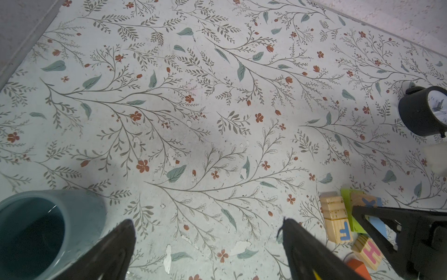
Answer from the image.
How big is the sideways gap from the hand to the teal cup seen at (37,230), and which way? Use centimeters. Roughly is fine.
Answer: Left by 20 centimeters
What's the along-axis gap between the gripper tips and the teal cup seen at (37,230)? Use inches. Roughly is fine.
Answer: About 2 inches
